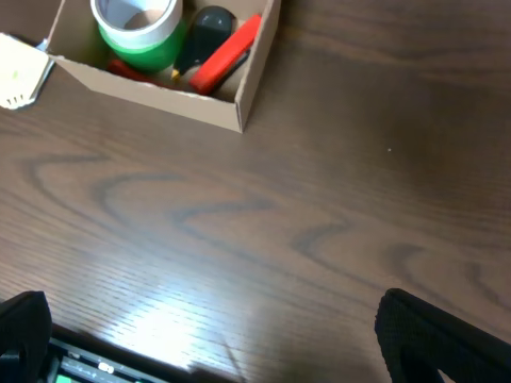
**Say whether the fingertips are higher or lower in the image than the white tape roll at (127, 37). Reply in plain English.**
In the image, the fingertips appear lower than the white tape roll at (127, 37).

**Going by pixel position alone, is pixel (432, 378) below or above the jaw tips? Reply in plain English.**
In the camera image, pixel (432, 378) is below the jaw tips.

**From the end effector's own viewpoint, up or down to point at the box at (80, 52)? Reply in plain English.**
In my own camera frame, to point at the box at (80, 52) I have to go up.

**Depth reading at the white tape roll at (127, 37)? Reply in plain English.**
Along the camera's viewing axis, the white tape roll at (127, 37) is 12.2 in out.

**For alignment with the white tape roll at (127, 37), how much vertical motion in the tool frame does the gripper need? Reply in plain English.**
The TCP, moving up or down in the tool frame to center on the white tape roll at (127, 37), needs to go 2.7 in up.

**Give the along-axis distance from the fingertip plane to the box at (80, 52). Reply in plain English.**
Ignoring sideways offset, the box at (80, 52) is ahead of the fingertips along the tool axis by 12.5 in.

